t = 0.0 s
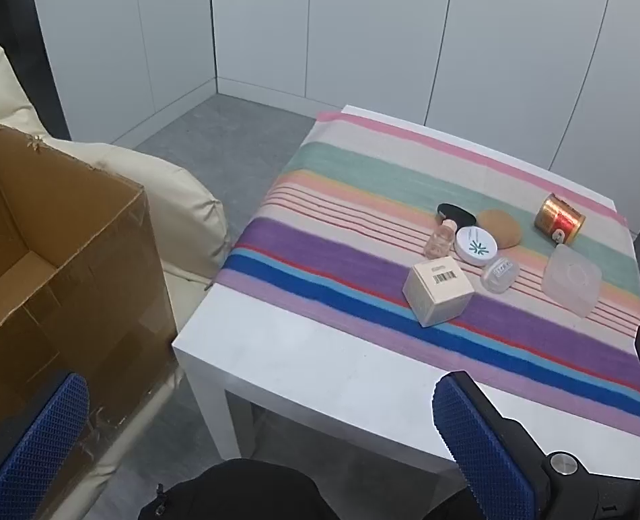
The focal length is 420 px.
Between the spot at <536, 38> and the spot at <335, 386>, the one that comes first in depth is the spot at <335, 386>.
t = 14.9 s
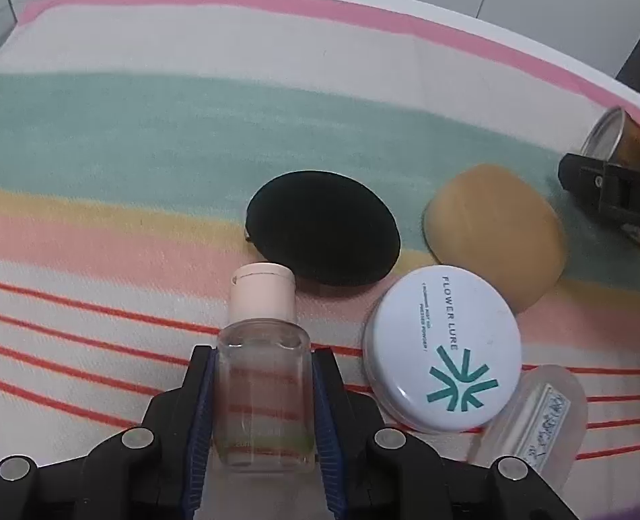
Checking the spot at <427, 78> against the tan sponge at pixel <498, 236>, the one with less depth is the tan sponge at pixel <498, 236>.
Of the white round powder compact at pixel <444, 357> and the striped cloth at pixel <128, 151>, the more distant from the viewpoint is the striped cloth.
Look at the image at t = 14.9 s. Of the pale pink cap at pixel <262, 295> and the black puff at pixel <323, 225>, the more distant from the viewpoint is the black puff.
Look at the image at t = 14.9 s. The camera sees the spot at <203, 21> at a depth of 21.6 cm.
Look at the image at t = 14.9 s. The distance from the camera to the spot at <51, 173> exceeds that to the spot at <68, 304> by 2.3 cm.
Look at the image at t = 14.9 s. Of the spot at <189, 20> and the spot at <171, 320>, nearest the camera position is the spot at <171, 320>.
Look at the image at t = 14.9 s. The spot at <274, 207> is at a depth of 14.8 cm.
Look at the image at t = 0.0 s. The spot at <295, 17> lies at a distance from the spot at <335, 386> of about 134.9 cm.
